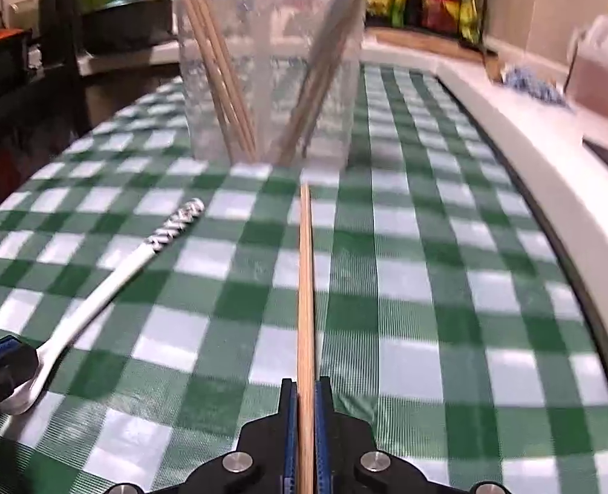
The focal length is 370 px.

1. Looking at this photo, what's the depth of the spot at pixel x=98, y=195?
It's 27.6 centimeters away.
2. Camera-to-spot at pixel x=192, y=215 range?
That's 24.6 centimeters.
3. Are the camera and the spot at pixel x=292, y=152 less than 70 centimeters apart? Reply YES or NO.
YES
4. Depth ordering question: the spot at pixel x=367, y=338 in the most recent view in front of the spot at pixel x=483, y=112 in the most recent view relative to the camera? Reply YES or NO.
YES
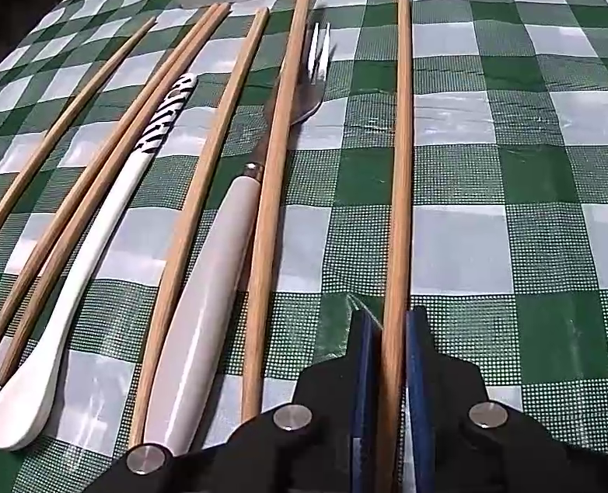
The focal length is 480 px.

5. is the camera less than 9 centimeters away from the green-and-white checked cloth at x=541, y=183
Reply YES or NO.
NO
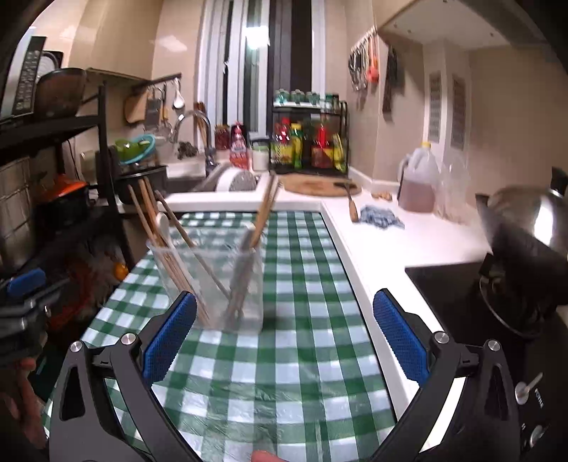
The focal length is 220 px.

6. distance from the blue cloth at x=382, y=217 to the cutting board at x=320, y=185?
I get 35.2 centimeters.
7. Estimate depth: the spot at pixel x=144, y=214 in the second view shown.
Maybe 17.9 centimeters.
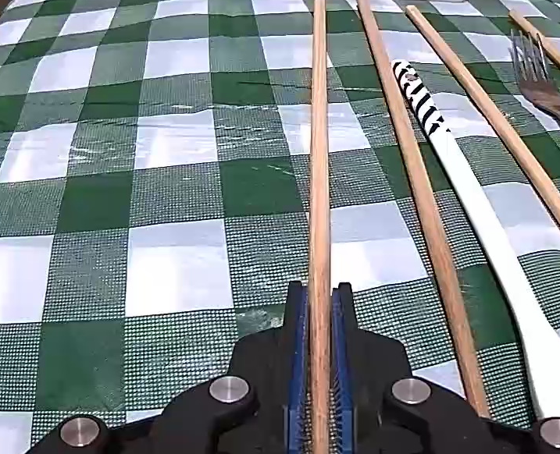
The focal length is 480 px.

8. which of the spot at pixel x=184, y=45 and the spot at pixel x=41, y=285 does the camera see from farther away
The farther one is the spot at pixel x=184, y=45.
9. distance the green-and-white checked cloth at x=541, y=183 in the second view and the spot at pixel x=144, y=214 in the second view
About 14.7 centimeters apart.
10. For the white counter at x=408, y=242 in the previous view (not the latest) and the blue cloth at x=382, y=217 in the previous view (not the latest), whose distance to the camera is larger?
The blue cloth is further.
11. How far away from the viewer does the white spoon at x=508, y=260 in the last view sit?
It's roughly 13.6 centimeters from the lens.
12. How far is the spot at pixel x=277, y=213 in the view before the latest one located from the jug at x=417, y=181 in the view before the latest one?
Roughly 49.2 centimeters.
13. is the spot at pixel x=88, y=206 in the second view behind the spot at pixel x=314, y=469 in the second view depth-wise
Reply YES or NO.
YES
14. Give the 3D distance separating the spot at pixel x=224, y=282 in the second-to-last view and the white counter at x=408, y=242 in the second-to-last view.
About 42.9 centimeters.
